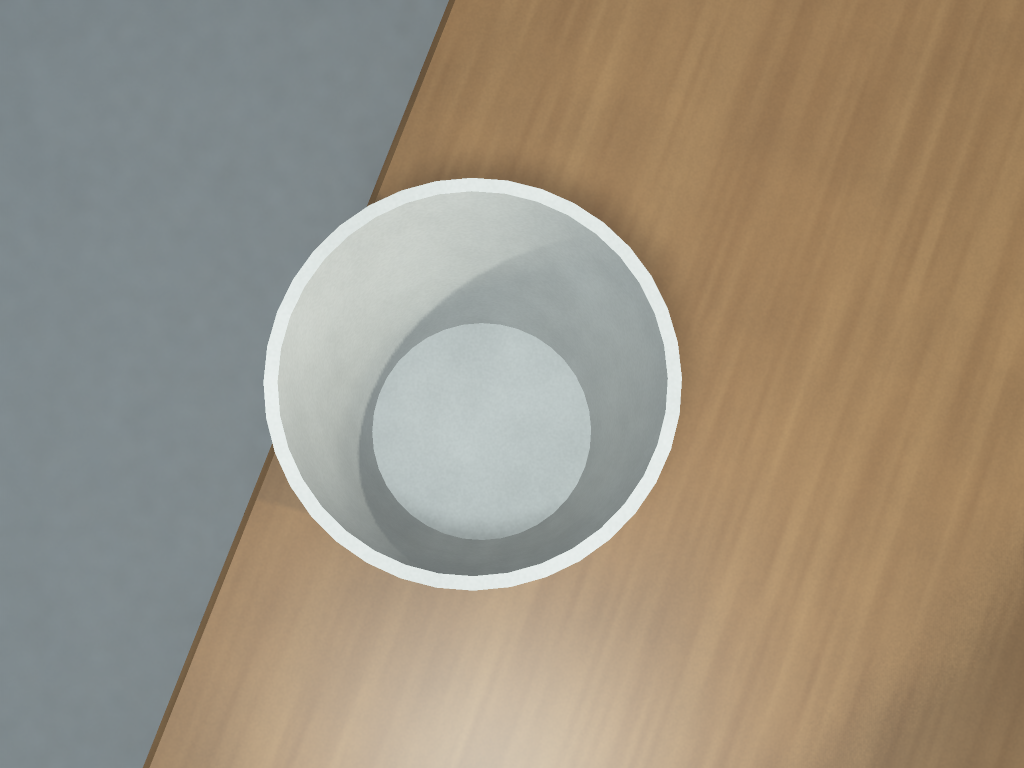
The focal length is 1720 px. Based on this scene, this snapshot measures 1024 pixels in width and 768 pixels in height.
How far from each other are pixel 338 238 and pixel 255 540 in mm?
105

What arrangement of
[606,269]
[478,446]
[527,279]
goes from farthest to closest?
[478,446]
[527,279]
[606,269]

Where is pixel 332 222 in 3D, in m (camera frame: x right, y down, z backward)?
(-0.138, -0.124, -1.325)

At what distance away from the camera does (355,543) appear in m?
0.361

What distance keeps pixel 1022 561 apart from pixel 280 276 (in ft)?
3.081

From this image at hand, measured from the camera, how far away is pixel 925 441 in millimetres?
445

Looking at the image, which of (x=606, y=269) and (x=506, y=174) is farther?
(x=506, y=174)

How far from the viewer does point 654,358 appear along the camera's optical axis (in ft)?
1.232

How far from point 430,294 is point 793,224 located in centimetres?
10.2

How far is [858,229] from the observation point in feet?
1.492

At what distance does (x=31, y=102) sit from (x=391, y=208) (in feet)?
3.434

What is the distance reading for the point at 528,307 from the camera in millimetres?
430

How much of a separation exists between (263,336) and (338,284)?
93.8 centimetres

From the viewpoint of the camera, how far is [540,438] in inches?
17.41

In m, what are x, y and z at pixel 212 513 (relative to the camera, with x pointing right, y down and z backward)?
(-0.224, 0.097, -1.289)

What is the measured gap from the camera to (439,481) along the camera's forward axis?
0.441m

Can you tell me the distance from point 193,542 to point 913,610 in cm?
91.5

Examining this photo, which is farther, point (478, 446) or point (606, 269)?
point (478, 446)

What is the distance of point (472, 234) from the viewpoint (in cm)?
39.4

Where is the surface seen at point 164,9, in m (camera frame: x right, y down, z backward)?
(-0.274, -0.295, -1.354)

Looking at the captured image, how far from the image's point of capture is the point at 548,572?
0.359 meters

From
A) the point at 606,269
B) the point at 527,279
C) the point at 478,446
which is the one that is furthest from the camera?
the point at 478,446

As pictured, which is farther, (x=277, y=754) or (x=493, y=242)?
(x=277, y=754)
